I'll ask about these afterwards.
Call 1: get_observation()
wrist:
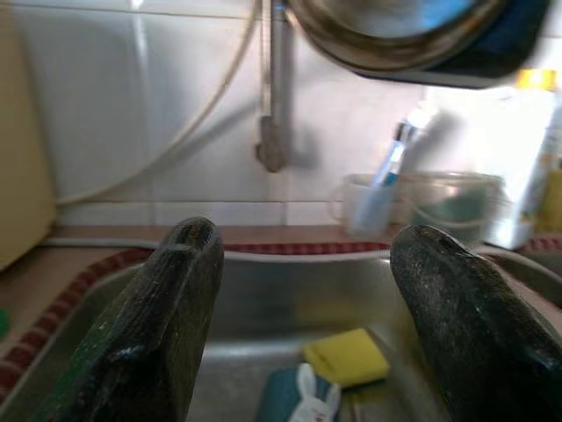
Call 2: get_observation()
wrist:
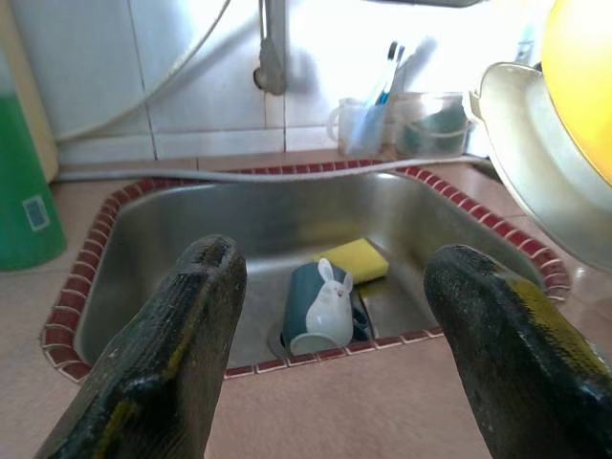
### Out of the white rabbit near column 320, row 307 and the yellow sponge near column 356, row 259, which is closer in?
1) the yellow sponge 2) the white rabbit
2

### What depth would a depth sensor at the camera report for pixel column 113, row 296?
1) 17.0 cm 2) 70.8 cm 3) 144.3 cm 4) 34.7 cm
4

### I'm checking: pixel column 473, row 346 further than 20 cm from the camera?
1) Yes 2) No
2

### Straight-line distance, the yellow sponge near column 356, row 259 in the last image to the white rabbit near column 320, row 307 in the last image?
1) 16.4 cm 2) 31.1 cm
1

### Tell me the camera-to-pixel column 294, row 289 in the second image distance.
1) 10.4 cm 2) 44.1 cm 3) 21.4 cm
2

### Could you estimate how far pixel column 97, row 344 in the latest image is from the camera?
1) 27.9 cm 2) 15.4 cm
1

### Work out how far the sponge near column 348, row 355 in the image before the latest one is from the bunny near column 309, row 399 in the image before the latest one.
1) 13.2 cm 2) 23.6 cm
1

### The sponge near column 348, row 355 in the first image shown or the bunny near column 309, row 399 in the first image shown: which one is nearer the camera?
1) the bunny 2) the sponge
1

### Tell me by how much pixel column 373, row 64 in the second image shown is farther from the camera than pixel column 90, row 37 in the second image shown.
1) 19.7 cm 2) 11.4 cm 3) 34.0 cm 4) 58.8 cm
2

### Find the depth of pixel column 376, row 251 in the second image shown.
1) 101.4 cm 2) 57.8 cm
2

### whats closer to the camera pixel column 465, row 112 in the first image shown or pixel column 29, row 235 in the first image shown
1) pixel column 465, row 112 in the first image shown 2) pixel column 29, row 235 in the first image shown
2

